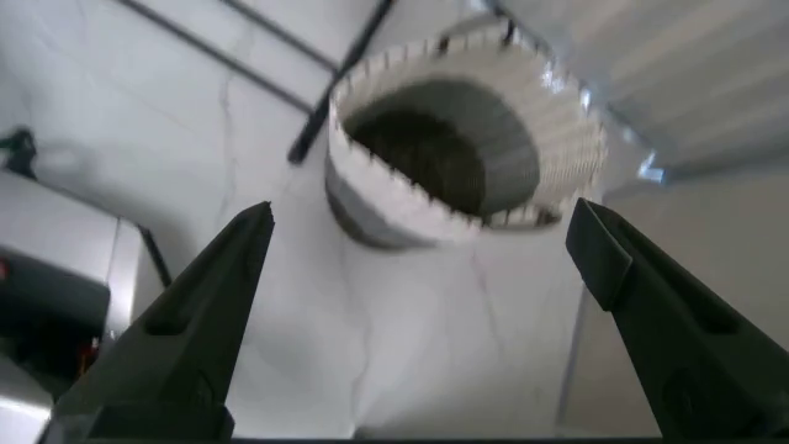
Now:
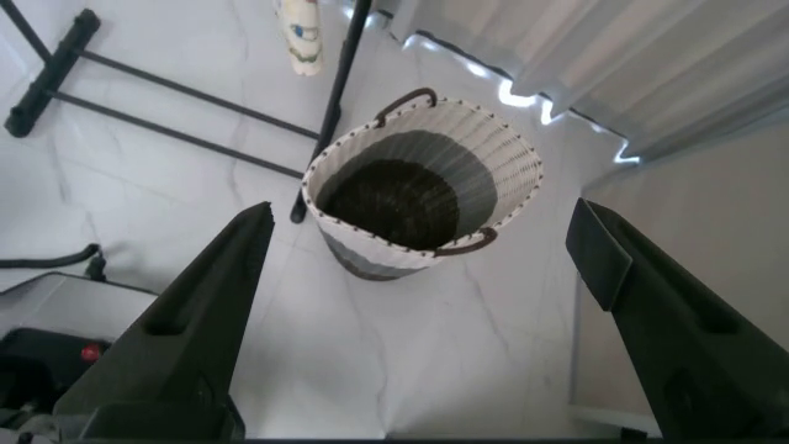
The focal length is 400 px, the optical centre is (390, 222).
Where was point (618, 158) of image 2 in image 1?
[643, 170]
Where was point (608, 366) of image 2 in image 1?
[606, 389]
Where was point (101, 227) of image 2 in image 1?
[45, 116]
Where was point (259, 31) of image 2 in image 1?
out of view
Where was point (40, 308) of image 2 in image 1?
out of view
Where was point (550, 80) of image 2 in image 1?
[596, 70]
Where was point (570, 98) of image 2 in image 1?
[610, 95]
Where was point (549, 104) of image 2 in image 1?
[587, 97]
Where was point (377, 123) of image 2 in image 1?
[437, 49]
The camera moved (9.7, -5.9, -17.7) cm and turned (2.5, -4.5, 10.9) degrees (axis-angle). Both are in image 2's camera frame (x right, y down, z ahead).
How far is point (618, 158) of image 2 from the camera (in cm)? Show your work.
Match in image 1: (643, 170)
Lens distortion: small
Without the rotation = (643, 170) rotated by (-2.5, 4.5, -10.9) degrees = (673, 133)
Disparity in x = 673 - 618 = 55 px
Pixels from centre = 673 - 390 = 283 px
Depth = (focal length * move right - pixels from centre * move ahead) / disparity = (400 * 9.7 - 283 * (-17.7)) / 55 = (3880 - (-5009.1)) / 55 = 8889.1 / 55 = 161.6 cm
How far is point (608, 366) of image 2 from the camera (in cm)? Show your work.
Match in image 1: (606, 389)
Lens distortion: small
Without the rotation = (606, 389) rotated by (-2.5, 4.5, -10.9) degrees = (685, 369)
Disparity in x = 685 - 608 = 77 px
Pixels from centre = 685 - 390 = 295 px
Depth = (focal length * move right - pixels from centre * move ahead) / disparity = (400 * 9.7 - 295 * (-17.7)) / 77 = (3880 - (-5221.5)) / 77 = 9101.5 / 77 = 118.2 cm
